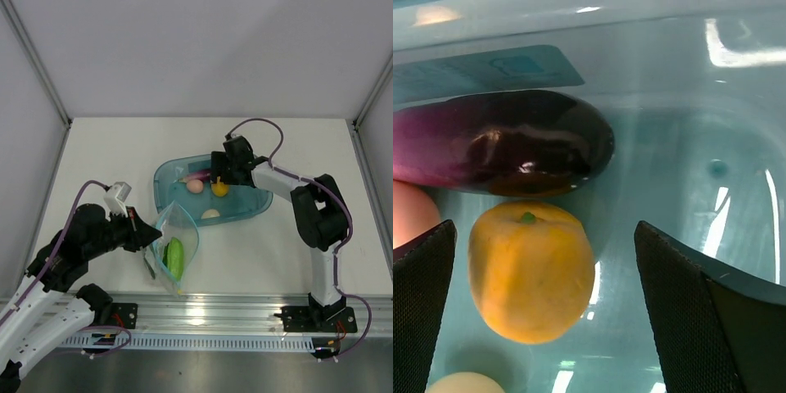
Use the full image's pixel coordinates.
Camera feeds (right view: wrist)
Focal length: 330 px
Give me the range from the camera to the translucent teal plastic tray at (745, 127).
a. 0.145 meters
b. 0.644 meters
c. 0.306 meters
a
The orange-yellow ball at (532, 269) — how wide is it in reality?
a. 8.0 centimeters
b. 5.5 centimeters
b
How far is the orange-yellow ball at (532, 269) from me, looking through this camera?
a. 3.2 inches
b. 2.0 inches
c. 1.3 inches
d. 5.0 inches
d
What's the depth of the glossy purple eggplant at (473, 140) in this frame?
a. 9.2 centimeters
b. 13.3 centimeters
b
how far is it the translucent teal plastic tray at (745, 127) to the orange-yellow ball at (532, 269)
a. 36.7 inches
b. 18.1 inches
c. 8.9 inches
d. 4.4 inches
d
